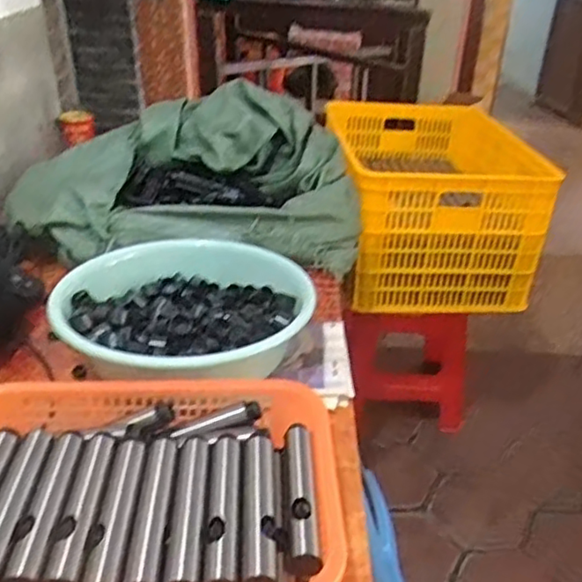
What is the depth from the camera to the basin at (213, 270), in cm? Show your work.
Opposite edges: (46, 309), (316, 306)
Physical span across the line of sight: about 33.1 cm
Span in pixels = sqrt((316 - 46)^2 + (309 - 306)^2) = 270 px
Focal length: about 620 px
Depth = focal length * physical span / span in pixels = 620 * 33.1 / 270 = 76.0 cm
